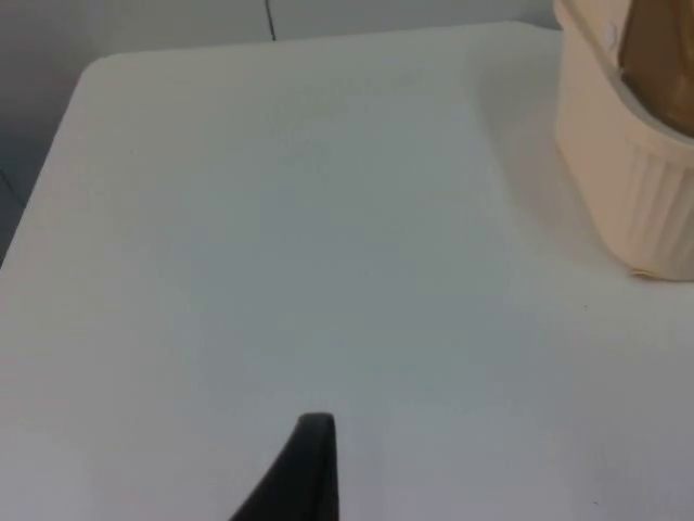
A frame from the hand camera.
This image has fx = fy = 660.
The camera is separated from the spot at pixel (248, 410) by 44.0 cm.
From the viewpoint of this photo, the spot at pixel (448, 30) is 75.2 cm away.
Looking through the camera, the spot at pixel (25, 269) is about 54.5 cm away.
